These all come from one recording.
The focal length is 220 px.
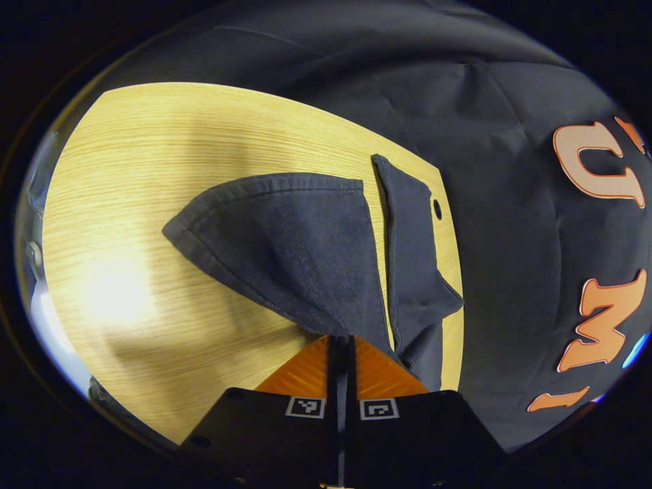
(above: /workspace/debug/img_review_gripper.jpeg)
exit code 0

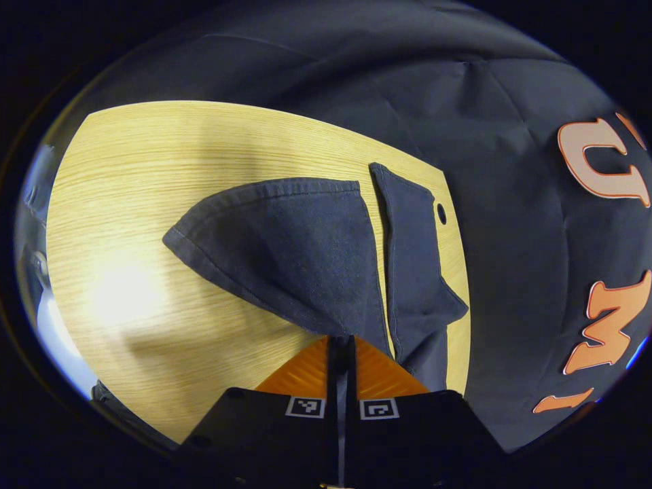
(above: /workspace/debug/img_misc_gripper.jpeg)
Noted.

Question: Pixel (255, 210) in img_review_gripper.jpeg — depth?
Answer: It's roughly 0.169 m from the lens.

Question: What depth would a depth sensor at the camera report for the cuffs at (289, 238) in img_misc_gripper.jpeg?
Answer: 0.189 m, roughly.

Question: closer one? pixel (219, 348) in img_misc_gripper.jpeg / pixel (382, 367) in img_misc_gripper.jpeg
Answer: Pixel (382, 367) in img_misc_gripper.jpeg is closer.

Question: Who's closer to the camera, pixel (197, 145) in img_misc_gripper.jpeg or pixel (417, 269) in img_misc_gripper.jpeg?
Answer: Pixel (197, 145) in img_misc_gripper.jpeg is closer to the camera.

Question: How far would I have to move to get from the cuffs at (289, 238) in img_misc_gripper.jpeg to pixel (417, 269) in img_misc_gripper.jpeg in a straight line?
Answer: I get 0.247 m.

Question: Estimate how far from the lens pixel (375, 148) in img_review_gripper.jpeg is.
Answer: I'd say 0.339 m.

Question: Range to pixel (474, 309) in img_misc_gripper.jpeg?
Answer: Estimated at 0.584 m.

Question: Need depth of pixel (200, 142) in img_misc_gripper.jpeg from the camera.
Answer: I'd say 0.155 m.

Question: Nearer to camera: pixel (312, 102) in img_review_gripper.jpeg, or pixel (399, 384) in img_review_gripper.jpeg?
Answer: That would be pixel (399, 384) in img_review_gripper.jpeg.

